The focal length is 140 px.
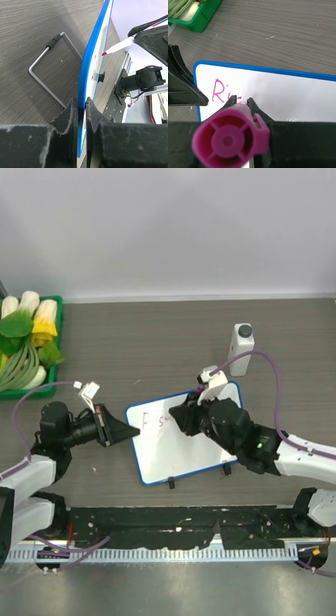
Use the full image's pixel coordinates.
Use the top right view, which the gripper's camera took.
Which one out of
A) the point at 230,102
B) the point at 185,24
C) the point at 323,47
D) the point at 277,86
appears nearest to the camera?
the point at 230,102

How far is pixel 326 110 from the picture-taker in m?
0.155

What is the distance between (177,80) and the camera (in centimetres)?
21.6

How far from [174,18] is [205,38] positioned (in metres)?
0.125

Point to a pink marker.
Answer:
(229, 140)

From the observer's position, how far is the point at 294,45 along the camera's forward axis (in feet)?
1.097

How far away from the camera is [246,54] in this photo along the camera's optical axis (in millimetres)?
374

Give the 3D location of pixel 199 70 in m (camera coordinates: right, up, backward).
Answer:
(-0.084, 0.021, -0.213)

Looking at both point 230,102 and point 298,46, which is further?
point 298,46

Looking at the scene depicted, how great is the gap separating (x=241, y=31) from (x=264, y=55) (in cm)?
11.8

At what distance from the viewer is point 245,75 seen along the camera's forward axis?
186mm

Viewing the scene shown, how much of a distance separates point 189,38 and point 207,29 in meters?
0.075

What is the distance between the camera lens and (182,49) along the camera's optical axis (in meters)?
0.475

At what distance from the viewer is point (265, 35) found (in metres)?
0.374

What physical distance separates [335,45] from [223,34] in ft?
1.012

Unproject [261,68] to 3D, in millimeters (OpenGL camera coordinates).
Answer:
(11, 19, -171)

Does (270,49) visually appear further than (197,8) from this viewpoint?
No

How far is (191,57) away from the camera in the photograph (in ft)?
1.459
